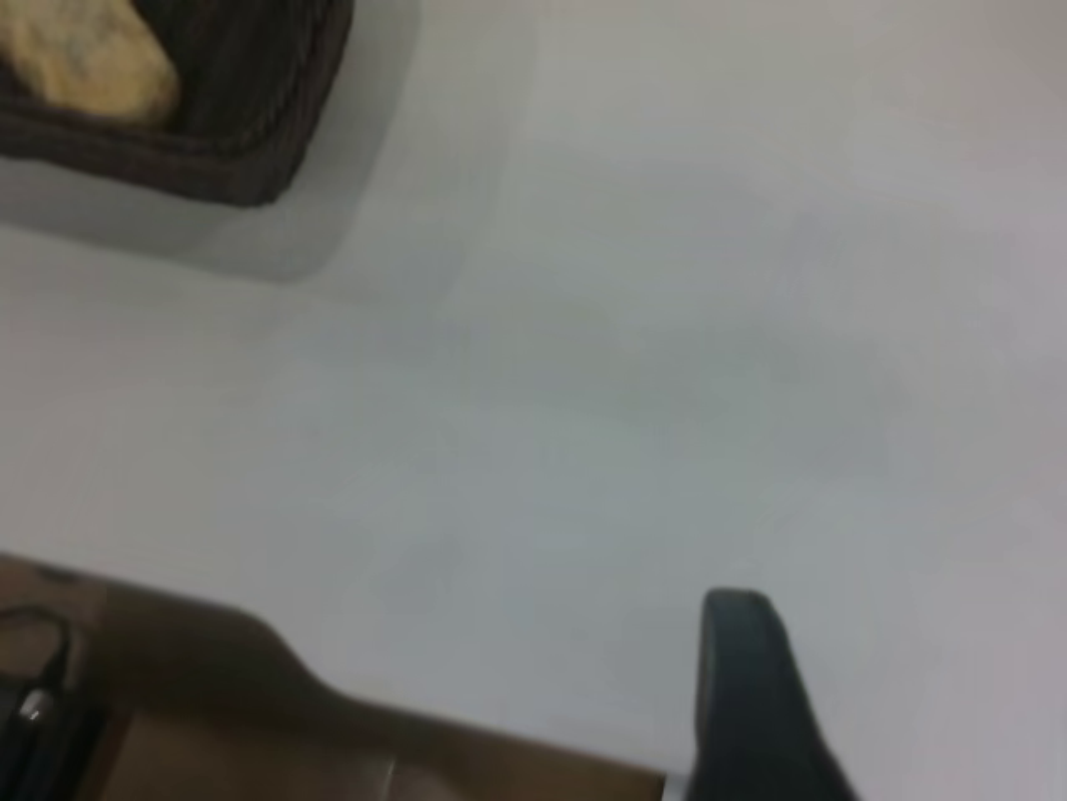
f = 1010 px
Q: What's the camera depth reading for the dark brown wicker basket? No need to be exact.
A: Roughly 53 cm from the viewpoint.
